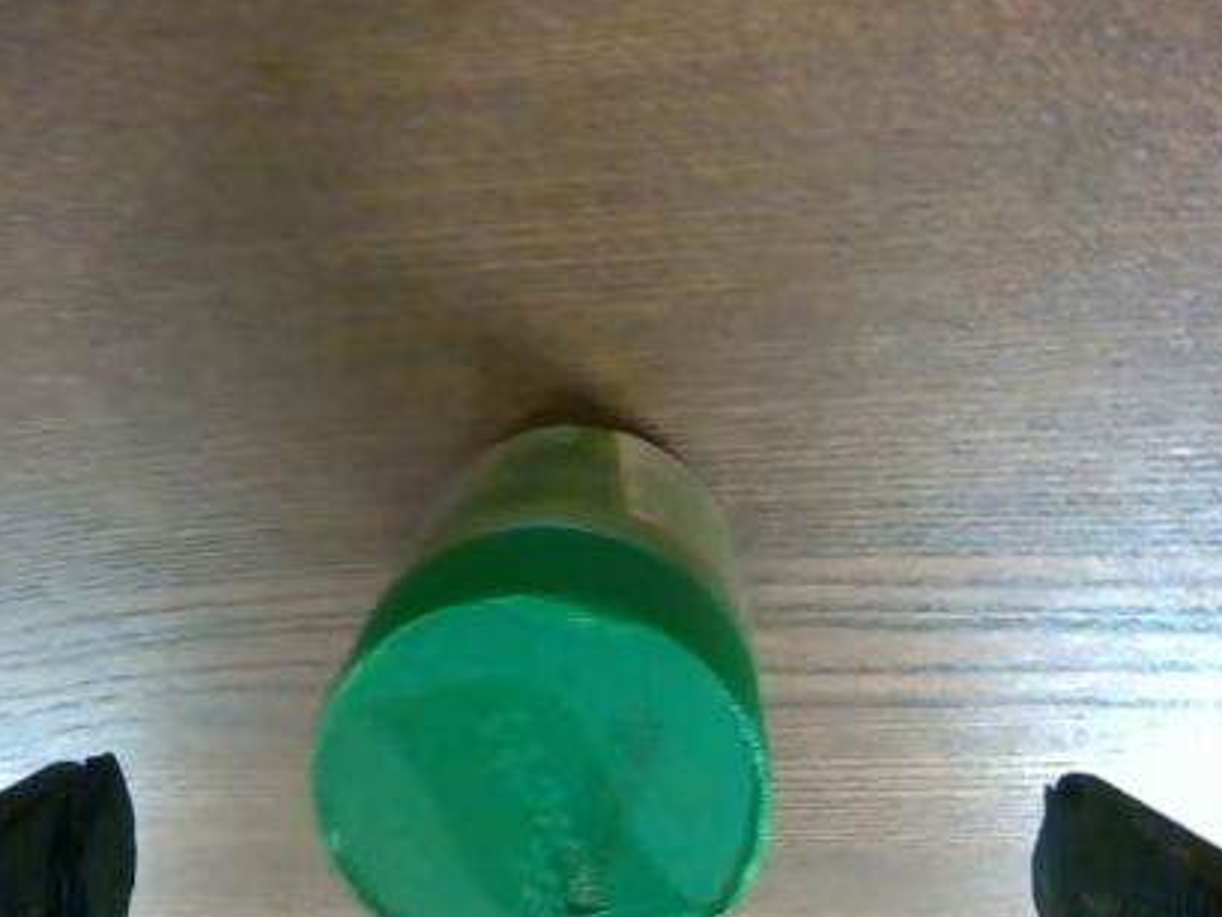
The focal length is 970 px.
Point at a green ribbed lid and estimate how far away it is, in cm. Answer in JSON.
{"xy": [539, 745], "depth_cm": 13.2}
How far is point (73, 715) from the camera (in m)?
0.24
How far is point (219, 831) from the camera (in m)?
0.25
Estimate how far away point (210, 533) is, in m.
0.22
